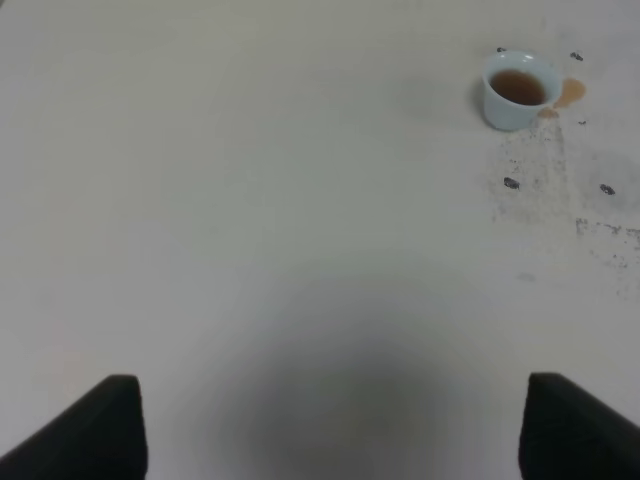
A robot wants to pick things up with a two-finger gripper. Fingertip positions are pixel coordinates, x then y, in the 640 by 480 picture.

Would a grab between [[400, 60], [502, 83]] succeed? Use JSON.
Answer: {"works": false, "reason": "finger_hits_object"}

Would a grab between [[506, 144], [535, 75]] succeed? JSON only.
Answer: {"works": true}

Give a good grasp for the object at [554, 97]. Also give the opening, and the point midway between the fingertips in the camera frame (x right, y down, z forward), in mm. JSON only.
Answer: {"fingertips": [[462, 83], [560, 122]], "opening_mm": 81, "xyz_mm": [145, -110, 478]}

